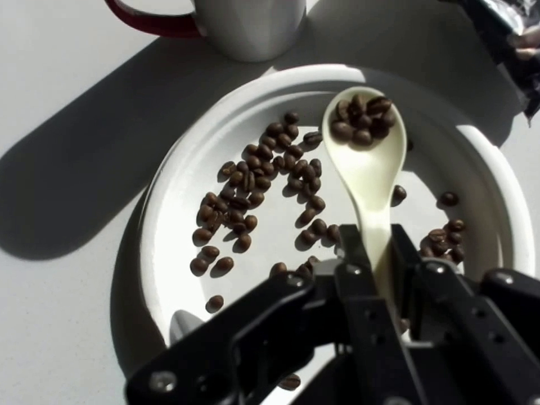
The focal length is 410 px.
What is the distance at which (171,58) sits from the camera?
28.9 centimetres

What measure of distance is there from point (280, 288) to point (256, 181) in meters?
0.146

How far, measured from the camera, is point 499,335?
8.7 centimetres

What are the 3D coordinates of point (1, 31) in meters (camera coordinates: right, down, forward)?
(-0.190, -0.121, 0.308)

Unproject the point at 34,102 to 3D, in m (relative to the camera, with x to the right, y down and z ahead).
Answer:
(-0.158, -0.067, 0.290)

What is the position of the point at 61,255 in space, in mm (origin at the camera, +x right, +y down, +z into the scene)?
(-127, 32, 260)

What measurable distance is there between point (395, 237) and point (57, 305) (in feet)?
0.674

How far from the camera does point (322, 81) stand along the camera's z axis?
0.848ft

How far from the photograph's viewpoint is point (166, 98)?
11.07 inches

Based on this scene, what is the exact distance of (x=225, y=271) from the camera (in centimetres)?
24.6

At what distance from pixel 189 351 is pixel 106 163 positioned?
0.207m

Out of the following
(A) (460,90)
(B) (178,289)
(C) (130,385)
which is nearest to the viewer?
(C) (130,385)

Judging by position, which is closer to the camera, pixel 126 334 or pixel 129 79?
pixel 126 334

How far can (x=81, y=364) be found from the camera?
24.3 cm

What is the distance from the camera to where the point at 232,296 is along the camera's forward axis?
24.2cm

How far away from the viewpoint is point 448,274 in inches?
4.79

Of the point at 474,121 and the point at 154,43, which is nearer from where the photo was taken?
the point at 474,121

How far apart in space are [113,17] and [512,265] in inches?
12.04

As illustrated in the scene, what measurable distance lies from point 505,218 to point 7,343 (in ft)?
0.967

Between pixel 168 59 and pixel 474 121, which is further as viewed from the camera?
pixel 168 59

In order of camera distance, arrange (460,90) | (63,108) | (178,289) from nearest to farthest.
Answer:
(178,289) → (460,90) → (63,108)

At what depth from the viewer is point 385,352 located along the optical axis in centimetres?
8.3

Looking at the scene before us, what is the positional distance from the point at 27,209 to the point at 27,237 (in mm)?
18
